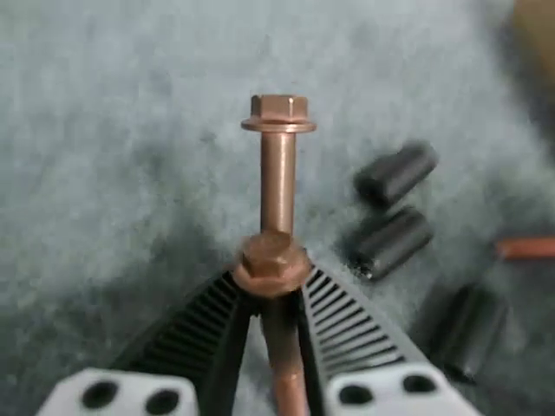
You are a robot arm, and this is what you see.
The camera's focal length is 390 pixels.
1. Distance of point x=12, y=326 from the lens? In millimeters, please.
Approx. 135 mm.
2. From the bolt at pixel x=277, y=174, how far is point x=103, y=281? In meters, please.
Approx. 0.083 m.
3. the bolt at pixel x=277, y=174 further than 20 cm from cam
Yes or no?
No.
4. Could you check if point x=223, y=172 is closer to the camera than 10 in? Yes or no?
Yes.
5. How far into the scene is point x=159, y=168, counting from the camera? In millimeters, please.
Approx. 173 mm.
